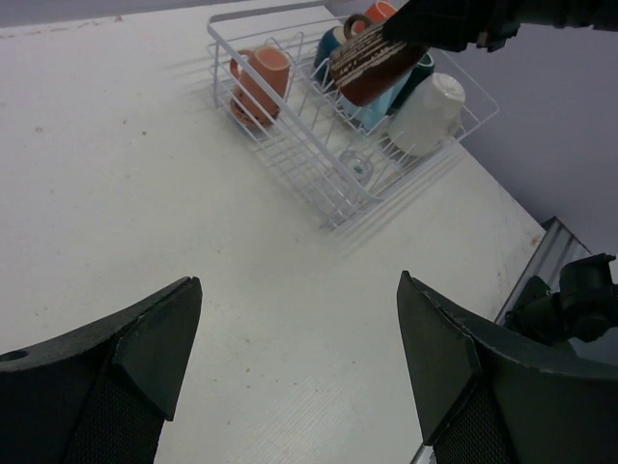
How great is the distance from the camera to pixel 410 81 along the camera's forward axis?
634 millimetres

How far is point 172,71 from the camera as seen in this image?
53.4 cm

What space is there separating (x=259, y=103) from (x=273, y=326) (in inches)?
10.67

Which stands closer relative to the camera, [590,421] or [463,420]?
[590,421]

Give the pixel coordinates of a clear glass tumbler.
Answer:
(357, 167)

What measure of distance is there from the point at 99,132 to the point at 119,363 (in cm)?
43.7

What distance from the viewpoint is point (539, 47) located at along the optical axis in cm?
64.9

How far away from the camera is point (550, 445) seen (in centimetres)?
6.1

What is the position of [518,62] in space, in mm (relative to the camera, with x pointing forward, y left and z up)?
(678, -370, 314)

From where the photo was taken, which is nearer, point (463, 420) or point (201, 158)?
point (463, 420)

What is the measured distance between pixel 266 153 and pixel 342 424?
355 millimetres

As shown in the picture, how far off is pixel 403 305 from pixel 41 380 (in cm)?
11.2

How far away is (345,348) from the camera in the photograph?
434 millimetres

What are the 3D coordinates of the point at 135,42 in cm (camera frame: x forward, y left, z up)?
(53.2, 25.6, 27.5)

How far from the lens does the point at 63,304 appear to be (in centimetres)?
34.0

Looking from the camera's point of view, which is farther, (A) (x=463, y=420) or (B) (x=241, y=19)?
(B) (x=241, y=19)

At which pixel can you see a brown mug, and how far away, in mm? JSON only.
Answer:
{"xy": [375, 64], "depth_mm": 352}

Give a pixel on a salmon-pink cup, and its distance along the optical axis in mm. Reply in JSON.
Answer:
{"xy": [272, 72], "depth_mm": 450}

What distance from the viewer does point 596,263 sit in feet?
1.525

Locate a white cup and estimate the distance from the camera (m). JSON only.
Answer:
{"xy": [429, 113], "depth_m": 0.562}

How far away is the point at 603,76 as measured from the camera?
2.011ft
